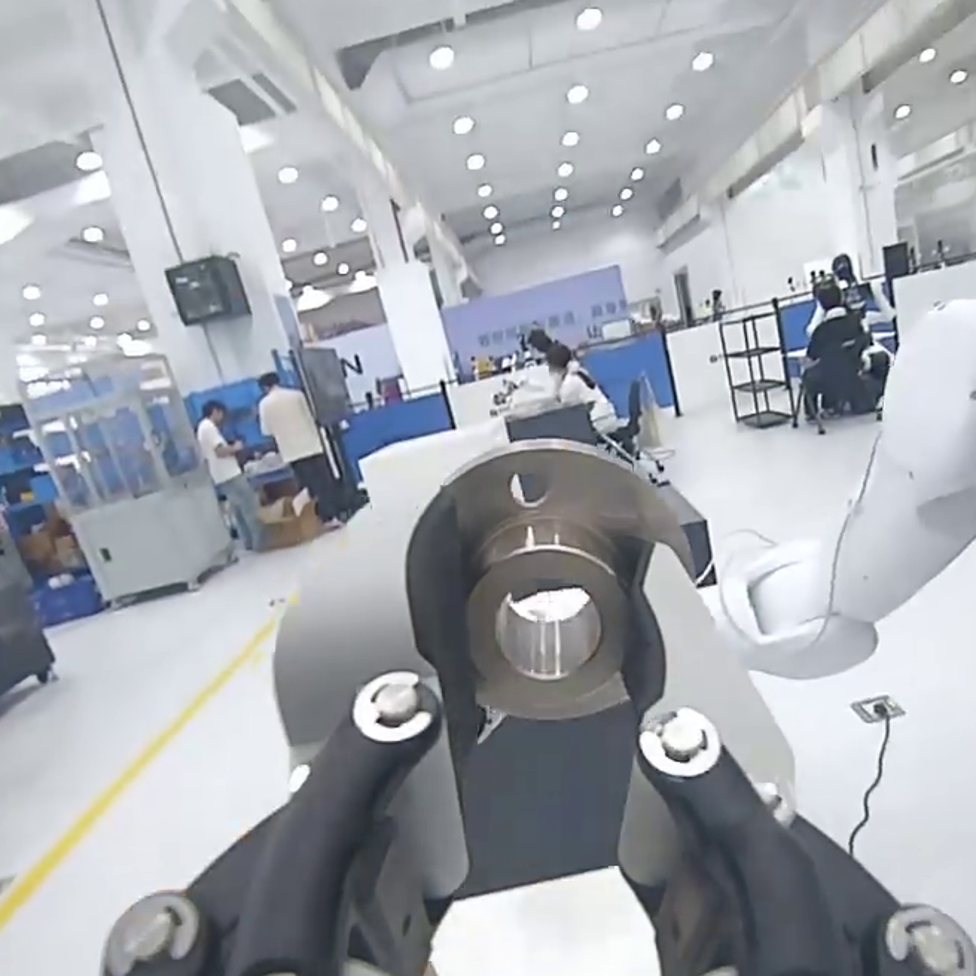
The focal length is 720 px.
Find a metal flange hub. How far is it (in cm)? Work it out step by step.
Pixel: (539, 621)
Edges: (530, 444), (605, 708)
Span in the image = sqrt((605 - 530)**2 + (708 - 444)**2) = 274 px
Physical span ~ 5.2 cm
Depth = focal length * physical span / span in the image = 720 * 5.2 / 274 = 13.7 cm
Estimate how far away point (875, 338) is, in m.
6.331
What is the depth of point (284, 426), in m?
6.186
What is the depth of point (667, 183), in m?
7.705
